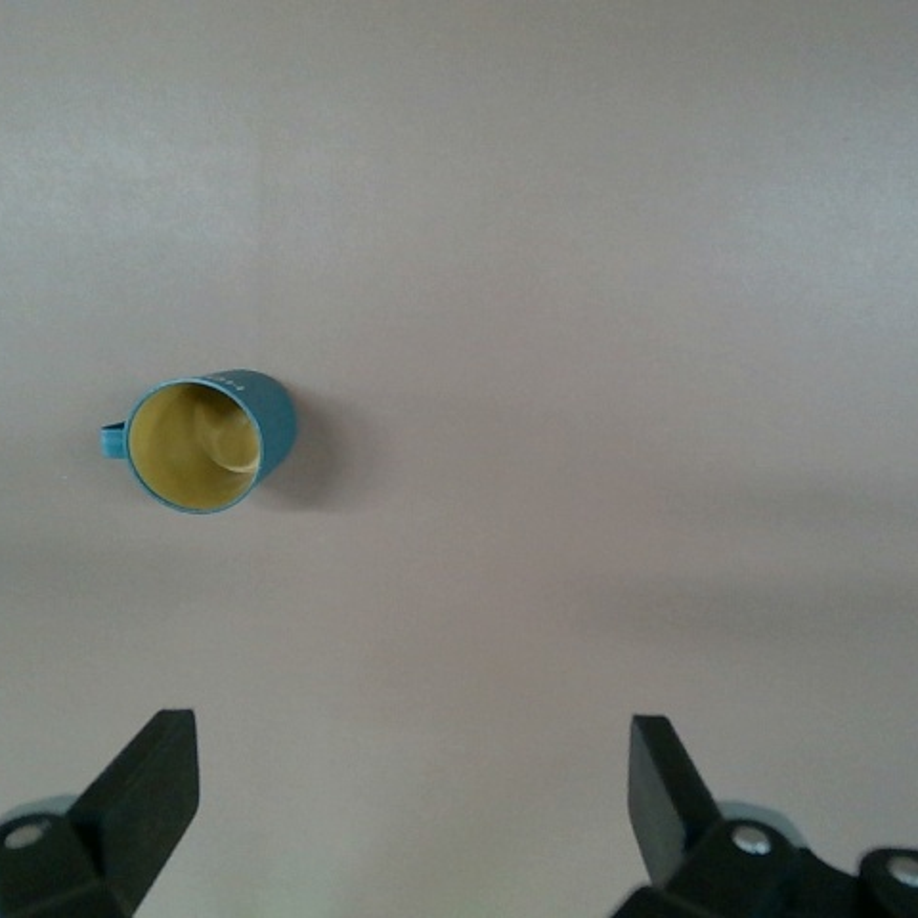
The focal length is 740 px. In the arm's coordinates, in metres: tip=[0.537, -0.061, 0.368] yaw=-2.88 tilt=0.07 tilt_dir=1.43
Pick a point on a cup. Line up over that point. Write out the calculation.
Cup: at (207, 440)
Going straight down, the gripper lands at: (464, 450)
Error right in the image ≈ -0.183 m
Error up in the image ≈ 0.010 m
Image right, in the arm's axes = (cos(yaw), sin(yaw)) = (cos(-2.88), sin(-2.88)) = (-0.966, -0.259)
Image up, in the arm's axes = (-sin(yaw), cos(yaw)) = (0.259, -0.966)
Move = error right * image right + error up * image up = -0.183 * (-0.966, -0.259) + 0.010 * (0.259, -0.966) = (0.179, 0.038) m
New position = tip + move = (0.537, -0.061) + (0.179, 0.038) = (0.716, -0.023) m
Distance to move = sqrt(0.179^2 + 0.038^2) = 0.183 m
Lined up before the move (within 0.02 m)? 0.183 >= 0.02, so no
